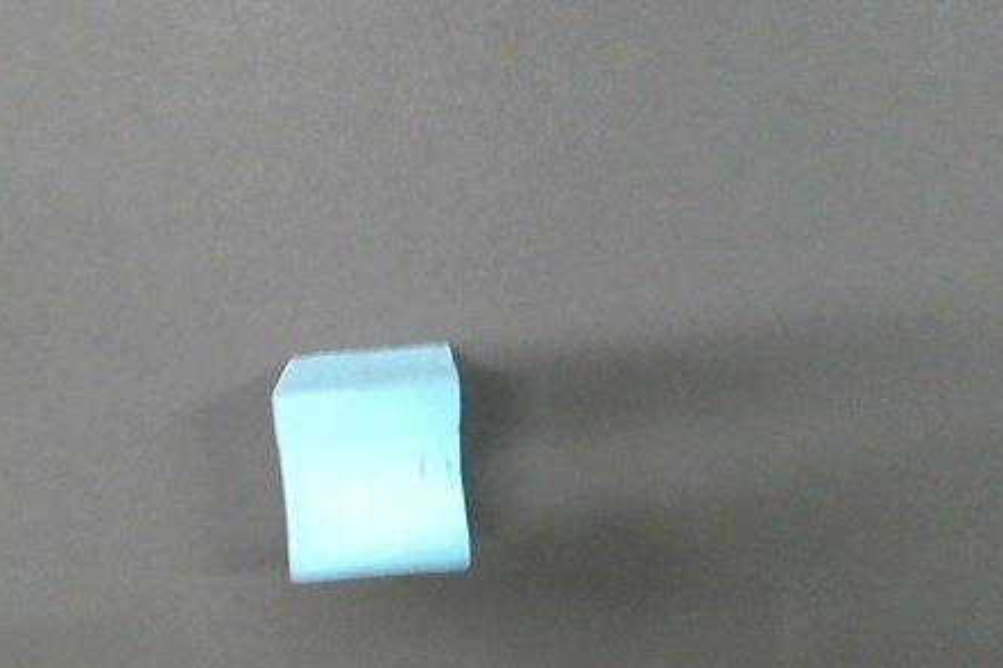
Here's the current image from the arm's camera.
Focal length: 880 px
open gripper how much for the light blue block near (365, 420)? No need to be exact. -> About 5 cm, judging by the image.
